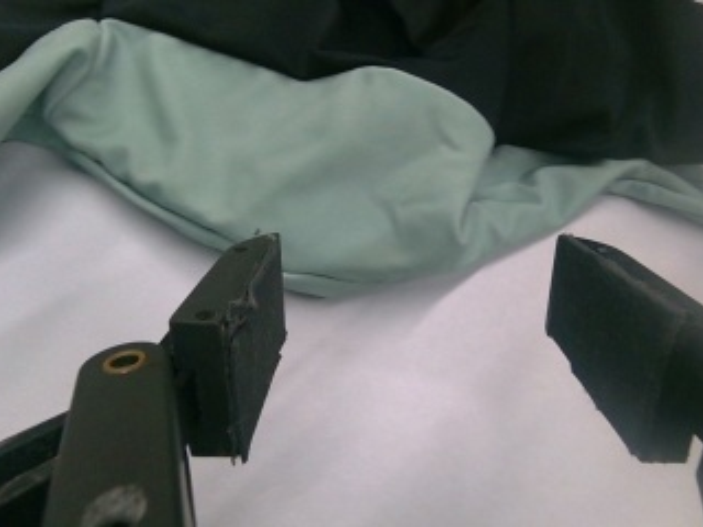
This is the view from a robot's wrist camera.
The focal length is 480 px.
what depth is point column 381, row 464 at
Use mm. 144 millimetres
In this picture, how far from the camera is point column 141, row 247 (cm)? 15.8 centimetres
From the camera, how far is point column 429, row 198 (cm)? 14.7 centimetres
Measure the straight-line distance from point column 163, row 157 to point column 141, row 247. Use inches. 1.2 inches
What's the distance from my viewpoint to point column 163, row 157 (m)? 0.148 metres
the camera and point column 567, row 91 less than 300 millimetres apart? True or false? true
